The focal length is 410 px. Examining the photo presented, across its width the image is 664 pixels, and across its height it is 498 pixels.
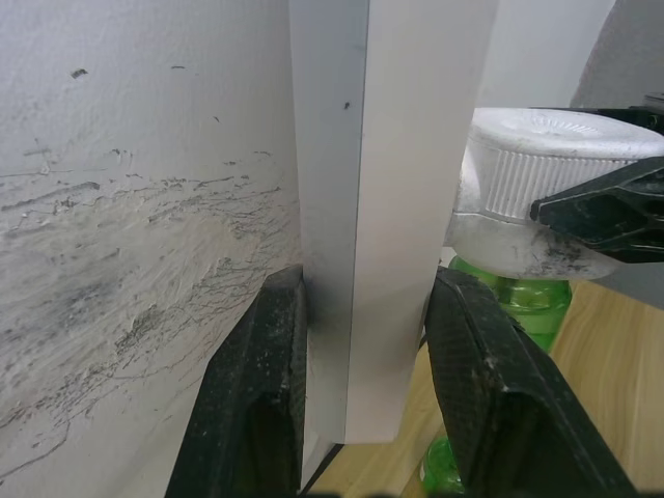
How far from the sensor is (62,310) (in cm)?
12.4

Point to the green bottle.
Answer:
(529,307)

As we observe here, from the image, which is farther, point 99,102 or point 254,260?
point 254,260

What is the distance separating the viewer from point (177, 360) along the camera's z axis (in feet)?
0.618

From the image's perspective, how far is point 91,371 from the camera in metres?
0.146

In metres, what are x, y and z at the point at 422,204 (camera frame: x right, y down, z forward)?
(0.016, -0.007, 0.073)

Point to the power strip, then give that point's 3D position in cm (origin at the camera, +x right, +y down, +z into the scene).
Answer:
(389, 197), at (1.0, -0.9, 7.2)

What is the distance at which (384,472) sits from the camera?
0.308 m

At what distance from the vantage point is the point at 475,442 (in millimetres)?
65

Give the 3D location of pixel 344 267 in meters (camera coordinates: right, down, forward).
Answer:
(0.003, 0.004, 0.080)

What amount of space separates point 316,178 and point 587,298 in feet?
1.822

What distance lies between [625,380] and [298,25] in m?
0.483

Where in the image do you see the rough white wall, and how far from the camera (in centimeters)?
[134,208], 13.2 centimeters

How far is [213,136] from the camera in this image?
0.147 meters

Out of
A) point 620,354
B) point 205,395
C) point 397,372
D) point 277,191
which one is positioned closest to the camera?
point 205,395

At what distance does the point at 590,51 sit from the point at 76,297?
720 millimetres

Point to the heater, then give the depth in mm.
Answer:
(550, 197), 107 mm

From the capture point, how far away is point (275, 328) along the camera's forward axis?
0.233ft

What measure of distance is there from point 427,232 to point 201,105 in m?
0.097

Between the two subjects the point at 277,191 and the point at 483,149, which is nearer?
the point at 483,149

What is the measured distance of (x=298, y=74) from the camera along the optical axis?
0.065 metres
